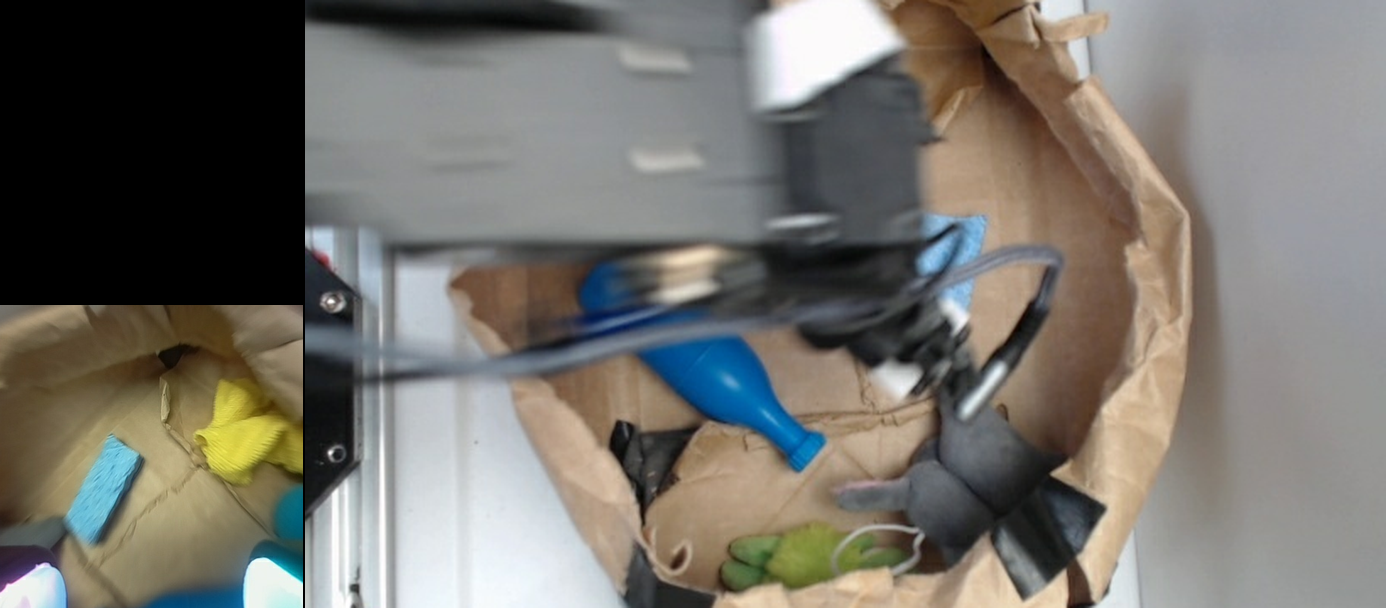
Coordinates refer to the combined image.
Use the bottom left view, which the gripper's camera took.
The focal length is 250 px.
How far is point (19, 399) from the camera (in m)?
0.149
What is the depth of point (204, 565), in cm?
16.4
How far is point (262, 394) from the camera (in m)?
0.160
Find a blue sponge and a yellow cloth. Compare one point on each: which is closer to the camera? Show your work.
Blue sponge: pixel (102, 489), depth ≈ 16.3 cm
Yellow cloth: pixel (272, 441), depth ≈ 13.7 cm
Comparison: 13.7 < 16.3
Closer to the camera: yellow cloth
